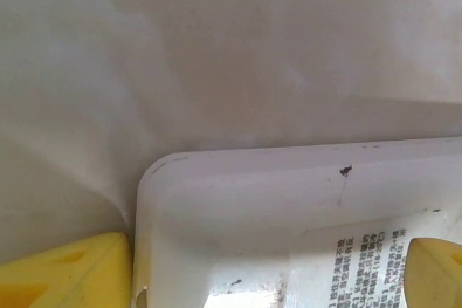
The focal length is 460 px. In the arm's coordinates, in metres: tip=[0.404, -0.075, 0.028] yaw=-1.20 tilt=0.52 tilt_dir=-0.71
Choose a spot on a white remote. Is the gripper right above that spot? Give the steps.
White remote: at (285, 239)
Where the gripper would land: (269, 258)
Error right in the image ≈ 0.001 m
Error up in the image ≈ 0.007 m
Image right, in the arm's axes = (cos(yaw), sin(yaw)) = (cos(-1.20), sin(-1.20)) = (0.362, -0.932)
Image up, in the arm's axes = (-sin(yaw), cos(yaw)) = (0.932, 0.362)
Move = error right × image right + error up × image up = 0.001 × (0.362, -0.932) + 0.007 × (0.932, 0.362) = (0.007, 0.002) m
Target = tip + move = (0.404, -0.075) + (0.007, 0.002) = (0.411, -0.073) m
Distance to move = √(0.007² + 0.002²) = 0.007 m
Lined up (within 0.02 m)? 0.007 < 0.02, so yes
